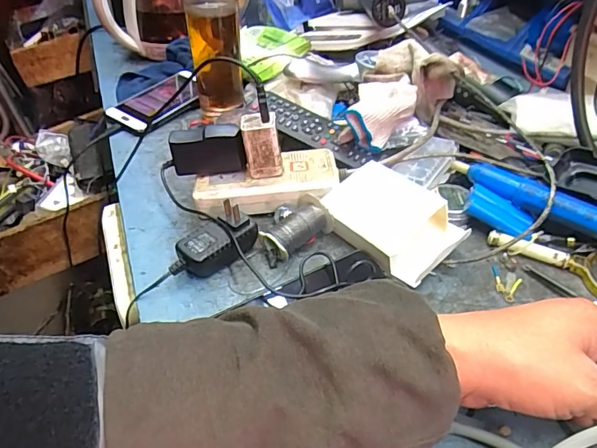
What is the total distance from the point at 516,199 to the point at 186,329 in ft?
1.10

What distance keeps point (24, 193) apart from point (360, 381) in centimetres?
69.3

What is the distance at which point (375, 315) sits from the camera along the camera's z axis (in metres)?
0.27

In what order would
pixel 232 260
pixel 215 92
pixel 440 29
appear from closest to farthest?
pixel 232 260, pixel 215 92, pixel 440 29

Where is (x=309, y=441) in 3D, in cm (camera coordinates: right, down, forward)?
(0.6, 11.5, 25.1)

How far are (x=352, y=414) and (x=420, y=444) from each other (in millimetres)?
47

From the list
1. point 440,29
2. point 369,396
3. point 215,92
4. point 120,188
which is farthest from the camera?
point 440,29

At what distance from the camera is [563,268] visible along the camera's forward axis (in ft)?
1.43

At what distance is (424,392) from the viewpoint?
254 millimetres

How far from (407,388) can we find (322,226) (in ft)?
0.76

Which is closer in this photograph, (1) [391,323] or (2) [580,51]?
(1) [391,323]

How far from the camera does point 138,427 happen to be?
0.25 m

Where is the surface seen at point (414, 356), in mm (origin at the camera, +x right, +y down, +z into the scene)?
(63, 72, 259)

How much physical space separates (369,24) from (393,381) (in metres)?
0.66

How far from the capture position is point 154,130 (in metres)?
0.63

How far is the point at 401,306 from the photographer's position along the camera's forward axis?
27.6 centimetres

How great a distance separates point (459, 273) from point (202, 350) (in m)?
0.26

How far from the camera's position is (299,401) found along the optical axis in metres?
0.26

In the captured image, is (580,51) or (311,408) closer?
(311,408)

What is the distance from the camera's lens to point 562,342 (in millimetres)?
273

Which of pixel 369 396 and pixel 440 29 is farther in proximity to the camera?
pixel 440 29

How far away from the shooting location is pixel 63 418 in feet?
0.79

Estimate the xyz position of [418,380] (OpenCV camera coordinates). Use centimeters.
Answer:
(6.4, 8.4, 25.3)
